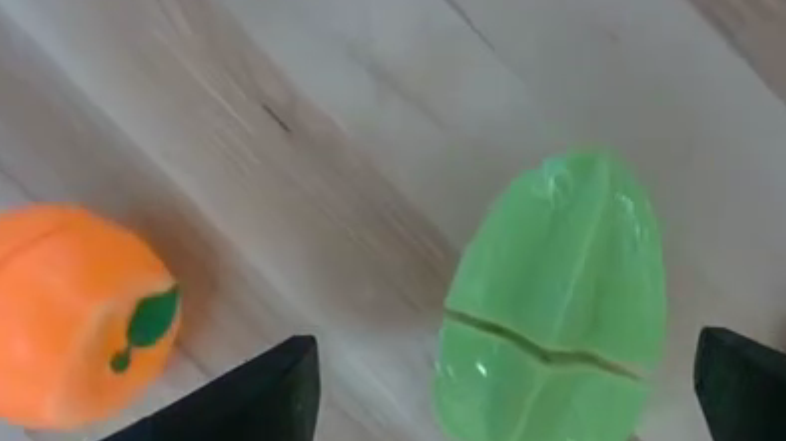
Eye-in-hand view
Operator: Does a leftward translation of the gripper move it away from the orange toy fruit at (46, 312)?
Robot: No
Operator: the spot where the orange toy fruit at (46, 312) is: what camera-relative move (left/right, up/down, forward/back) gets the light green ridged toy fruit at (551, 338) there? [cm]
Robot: 11 centimetres to the left / 1 centimetre up / 0 centimetres forward
